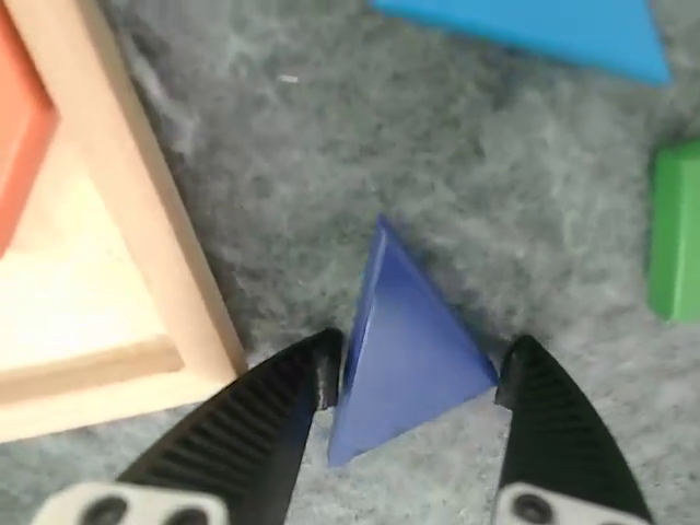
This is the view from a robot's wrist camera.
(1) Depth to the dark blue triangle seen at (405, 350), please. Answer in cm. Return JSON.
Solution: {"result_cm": 10.7}
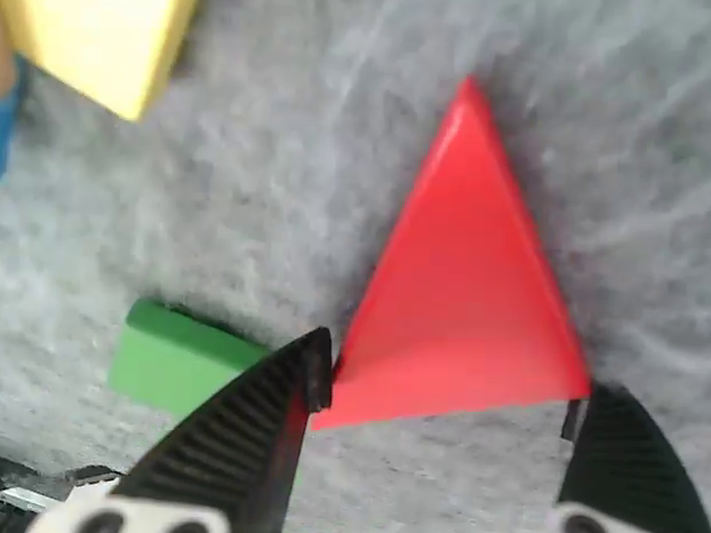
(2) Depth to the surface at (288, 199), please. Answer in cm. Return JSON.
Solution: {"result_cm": 9.1}
